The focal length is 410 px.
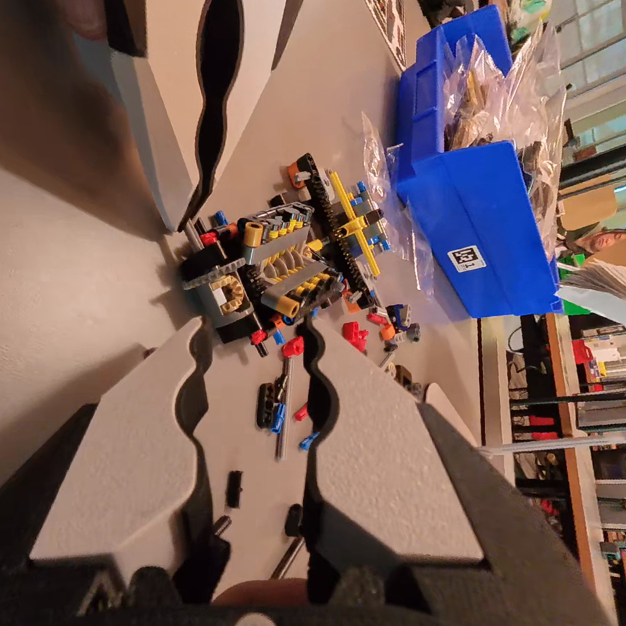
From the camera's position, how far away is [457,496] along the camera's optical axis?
7.3 centimetres

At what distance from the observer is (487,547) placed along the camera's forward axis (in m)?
0.065

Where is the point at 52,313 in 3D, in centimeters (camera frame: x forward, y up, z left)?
(12.4, 0.0, 8.6)

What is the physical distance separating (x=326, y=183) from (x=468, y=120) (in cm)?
25.1

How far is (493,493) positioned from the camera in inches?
2.93

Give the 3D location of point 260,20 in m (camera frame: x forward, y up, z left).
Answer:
(0.147, 0.096, 0.020)

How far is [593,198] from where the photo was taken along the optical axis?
237.0 centimetres

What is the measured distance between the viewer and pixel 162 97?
0.127 m

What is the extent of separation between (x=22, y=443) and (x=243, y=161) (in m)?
0.180

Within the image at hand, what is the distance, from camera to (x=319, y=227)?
0.901 ft

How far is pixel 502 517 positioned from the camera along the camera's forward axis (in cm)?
7.0

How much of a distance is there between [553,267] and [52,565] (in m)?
0.624

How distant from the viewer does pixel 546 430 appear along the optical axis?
2.080 metres

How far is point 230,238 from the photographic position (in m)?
0.185

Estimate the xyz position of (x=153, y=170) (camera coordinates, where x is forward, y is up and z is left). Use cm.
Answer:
(14.5, 5.0, 5.8)

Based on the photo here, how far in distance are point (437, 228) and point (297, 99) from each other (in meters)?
0.227
